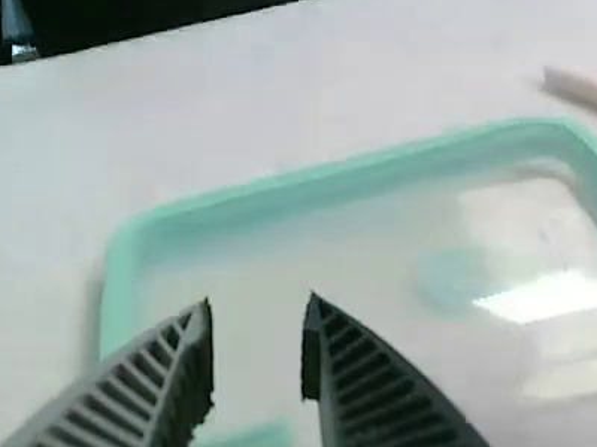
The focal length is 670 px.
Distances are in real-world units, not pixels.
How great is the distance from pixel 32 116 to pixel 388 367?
1.191 feet

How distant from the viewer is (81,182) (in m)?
0.36

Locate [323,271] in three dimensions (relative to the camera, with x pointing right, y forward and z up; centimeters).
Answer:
(1.1, 30.5, -2.2)

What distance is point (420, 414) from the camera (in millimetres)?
99

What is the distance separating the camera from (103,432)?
3.68 inches

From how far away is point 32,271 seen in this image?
31.3 cm

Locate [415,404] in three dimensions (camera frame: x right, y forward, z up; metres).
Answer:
(0.017, 0.101, -0.026)

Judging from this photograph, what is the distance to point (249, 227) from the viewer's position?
32.7 cm

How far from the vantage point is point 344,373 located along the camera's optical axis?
4.32 inches

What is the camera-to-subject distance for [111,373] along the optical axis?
10.5 centimetres

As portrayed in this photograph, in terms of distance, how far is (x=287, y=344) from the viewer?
28.0 cm

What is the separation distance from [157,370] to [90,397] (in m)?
0.01

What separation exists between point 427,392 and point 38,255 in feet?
0.86

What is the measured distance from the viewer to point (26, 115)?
0.41 metres

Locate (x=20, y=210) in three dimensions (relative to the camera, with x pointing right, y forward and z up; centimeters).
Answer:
(-14.6, 34.6, 0.7)
